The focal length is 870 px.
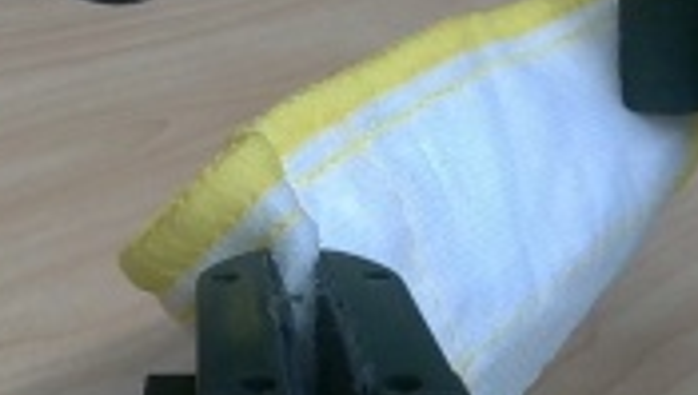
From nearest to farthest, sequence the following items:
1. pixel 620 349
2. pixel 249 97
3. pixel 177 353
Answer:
pixel 177 353, pixel 620 349, pixel 249 97

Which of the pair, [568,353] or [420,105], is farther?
[568,353]

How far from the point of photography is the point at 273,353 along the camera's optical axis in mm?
84

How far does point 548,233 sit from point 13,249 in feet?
0.556

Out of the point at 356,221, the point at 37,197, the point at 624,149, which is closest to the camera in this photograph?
the point at 356,221

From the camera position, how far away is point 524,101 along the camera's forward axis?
0.507 ft

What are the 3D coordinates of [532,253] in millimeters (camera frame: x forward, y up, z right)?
(142, -9, 28)

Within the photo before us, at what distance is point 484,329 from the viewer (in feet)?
0.428

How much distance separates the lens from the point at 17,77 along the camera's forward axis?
31.8 centimetres

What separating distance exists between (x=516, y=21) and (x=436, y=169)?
4.0cm

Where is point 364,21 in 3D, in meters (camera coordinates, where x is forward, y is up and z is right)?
(0.428, 0.082, 0.006)

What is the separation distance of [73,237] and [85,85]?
86mm

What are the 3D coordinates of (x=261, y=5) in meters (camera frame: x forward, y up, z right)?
(0.412, 0.088, -0.042)

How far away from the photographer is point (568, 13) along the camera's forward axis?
166mm

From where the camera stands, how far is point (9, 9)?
0.351 metres

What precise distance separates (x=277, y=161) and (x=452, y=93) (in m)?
0.045

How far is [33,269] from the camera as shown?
0.811 feet

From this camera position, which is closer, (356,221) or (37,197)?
(356,221)

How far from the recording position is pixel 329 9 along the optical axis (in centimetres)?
42.8

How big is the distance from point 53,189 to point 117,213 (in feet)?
0.076

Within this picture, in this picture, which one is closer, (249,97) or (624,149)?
(624,149)

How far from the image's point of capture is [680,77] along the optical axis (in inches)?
6.52
